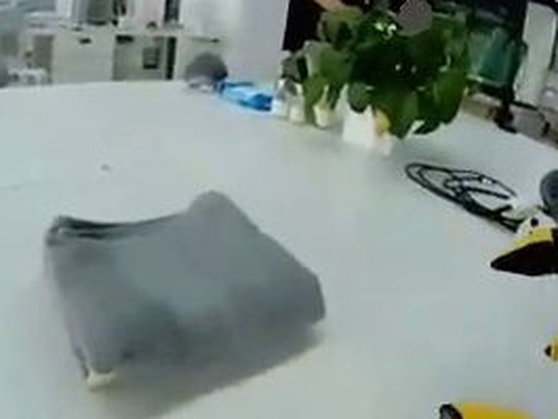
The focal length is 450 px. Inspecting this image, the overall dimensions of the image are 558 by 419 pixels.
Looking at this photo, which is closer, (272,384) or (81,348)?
(81,348)

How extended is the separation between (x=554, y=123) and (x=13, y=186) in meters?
6.698

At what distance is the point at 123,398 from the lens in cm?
25.1

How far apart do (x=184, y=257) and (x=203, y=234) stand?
0.035 metres

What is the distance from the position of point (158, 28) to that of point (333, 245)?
295.5 cm

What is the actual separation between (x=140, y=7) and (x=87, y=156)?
3001mm

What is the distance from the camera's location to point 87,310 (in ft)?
0.837

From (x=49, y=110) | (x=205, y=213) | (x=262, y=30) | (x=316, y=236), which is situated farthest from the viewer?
(x=262, y=30)

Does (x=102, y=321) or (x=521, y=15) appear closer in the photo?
(x=102, y=321)

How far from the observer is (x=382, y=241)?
530mm

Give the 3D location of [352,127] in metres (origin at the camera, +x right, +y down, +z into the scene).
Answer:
(0.152, -0.165, 0.892)

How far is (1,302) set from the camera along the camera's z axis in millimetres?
296

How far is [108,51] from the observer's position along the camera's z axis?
2.544 metres

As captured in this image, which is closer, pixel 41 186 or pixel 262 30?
pixel 41 186

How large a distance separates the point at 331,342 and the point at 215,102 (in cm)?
80.9

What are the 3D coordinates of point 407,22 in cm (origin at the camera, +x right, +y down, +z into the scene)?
(24.8, -34.3, 75.5)

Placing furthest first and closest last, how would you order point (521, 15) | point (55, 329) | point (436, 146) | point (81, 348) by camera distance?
point (521, 15) → point (436, 146) → point (55, 329) → point (81, 348)

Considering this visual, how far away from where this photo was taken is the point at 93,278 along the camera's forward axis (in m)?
0.287

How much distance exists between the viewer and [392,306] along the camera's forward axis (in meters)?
0.407

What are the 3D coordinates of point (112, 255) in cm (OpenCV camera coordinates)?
(-12.5, 3.5, 31.9)

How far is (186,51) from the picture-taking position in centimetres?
355.5

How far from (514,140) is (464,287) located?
122.8 cm

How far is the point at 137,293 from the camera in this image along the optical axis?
0.281 metres
